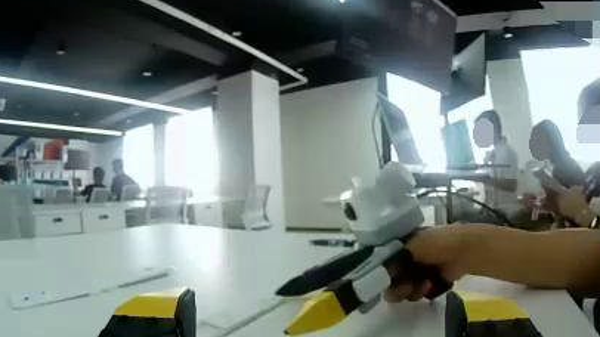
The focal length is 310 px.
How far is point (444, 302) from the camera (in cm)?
32.5
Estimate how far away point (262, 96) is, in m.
4.610
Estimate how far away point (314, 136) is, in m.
5.050
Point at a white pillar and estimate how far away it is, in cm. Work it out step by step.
Pixel: (250, 117)
Endpoints: (219, 153), (279, 150)
Size in pixels = √((279 − 219)² + (153 − 150)²) = 60 px
Physical size ≈ 92.4 cm
Distance = focal length × physical size / size in pixels = 310 × 92.4 / 60 = 477.4 cm
